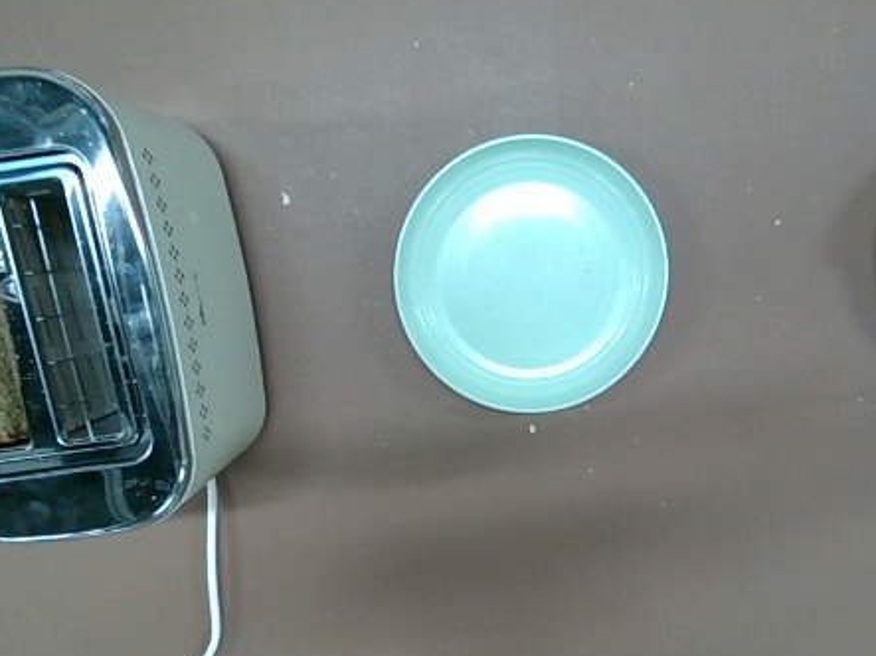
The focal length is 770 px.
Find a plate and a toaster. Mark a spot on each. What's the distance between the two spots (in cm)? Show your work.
Plate: at (532, 267), depth ≈ 57.0 cm
Toaster: at (93, 204), depth ≈ 39.0 cm
Difference across the image ≈ 23.8 cm
Depth difference = 57.0 − 39.0 = 18.0 cm
Straight-line distance = √(difference across the image² + depth difference²) = √(23.8² + 18.0²) = 29.8 cm
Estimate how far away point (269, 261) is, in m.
0.575
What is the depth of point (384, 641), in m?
0.644
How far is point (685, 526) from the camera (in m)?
0.622
